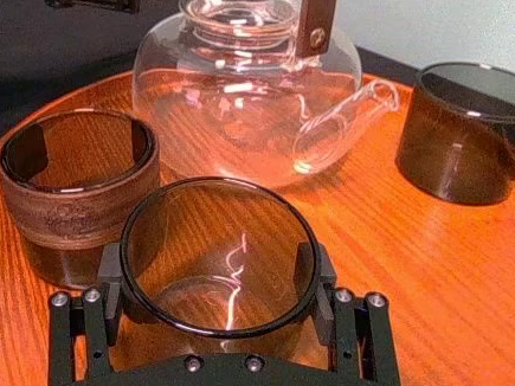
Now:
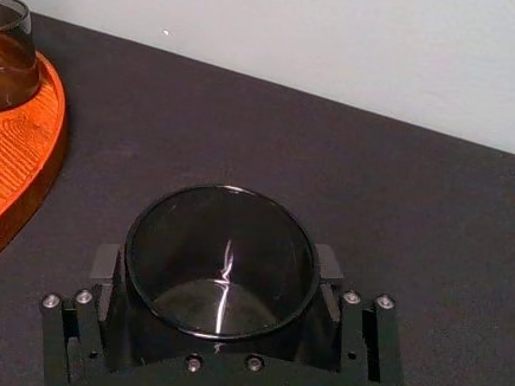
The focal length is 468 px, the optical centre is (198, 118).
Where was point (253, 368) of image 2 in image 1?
on the gripper
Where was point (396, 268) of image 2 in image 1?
out of view
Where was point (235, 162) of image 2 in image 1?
out of view
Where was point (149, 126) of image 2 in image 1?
out of view
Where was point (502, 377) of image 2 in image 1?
out of view
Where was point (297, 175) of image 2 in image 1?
out of view
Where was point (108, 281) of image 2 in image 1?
on the gripper
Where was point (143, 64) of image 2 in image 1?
out of view
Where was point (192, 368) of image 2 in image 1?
on the gripper
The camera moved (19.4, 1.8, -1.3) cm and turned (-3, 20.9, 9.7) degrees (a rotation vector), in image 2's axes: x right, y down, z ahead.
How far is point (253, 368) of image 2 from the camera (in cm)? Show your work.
Same point in image 1: it moves with the camera, so can't triangulate
Estimated depth ≈ 11.9 cm
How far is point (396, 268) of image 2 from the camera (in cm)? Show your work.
Same point in image 1: out of view, so can't triangulate
Estimated depth ≈ 22.6 cm
